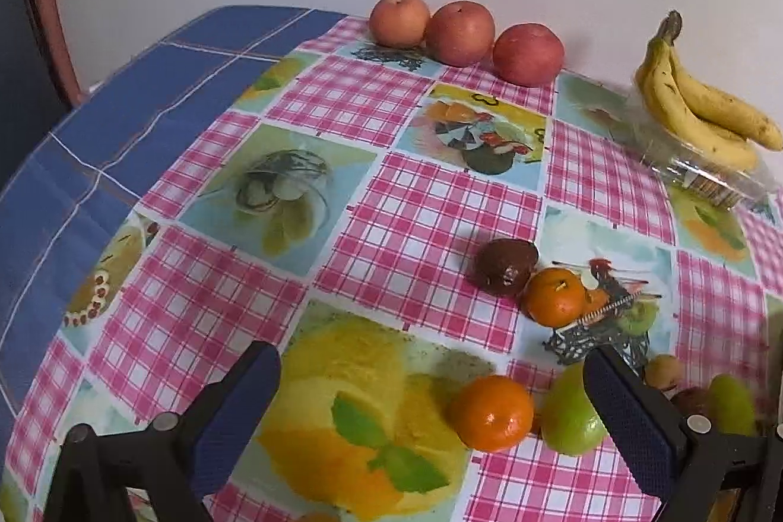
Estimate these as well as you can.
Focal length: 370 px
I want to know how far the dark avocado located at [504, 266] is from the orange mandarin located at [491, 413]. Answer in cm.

8.0 centimetres

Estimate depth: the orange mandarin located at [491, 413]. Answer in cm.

14.7 centimetres

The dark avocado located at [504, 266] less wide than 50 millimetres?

Yes

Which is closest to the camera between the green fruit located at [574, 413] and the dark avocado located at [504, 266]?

The green fruit

